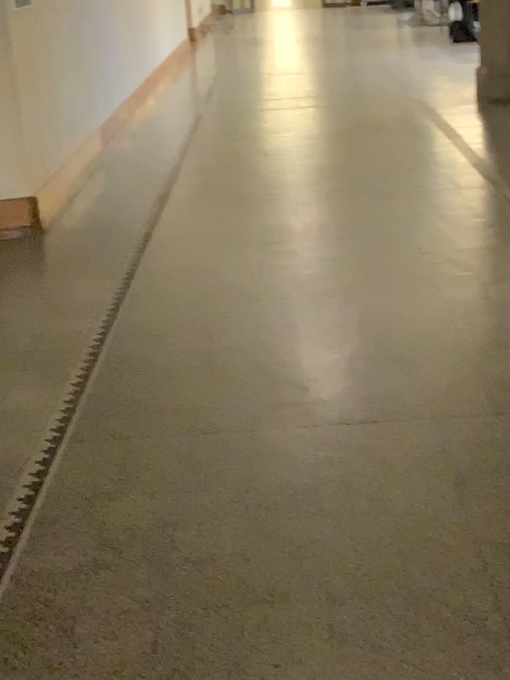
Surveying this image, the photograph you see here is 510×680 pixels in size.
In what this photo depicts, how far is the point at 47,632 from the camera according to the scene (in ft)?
9.04

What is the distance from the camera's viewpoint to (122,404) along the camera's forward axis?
403 centimetres

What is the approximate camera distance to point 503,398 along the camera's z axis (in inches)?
151

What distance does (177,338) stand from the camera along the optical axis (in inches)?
182

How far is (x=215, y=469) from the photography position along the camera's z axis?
3.51 m

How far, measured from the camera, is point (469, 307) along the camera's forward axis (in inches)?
186

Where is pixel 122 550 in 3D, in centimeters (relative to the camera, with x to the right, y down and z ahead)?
(-34, 55, 309)

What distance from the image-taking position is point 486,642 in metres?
2.58

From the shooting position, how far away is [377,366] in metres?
4.20

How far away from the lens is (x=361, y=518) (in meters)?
3.16
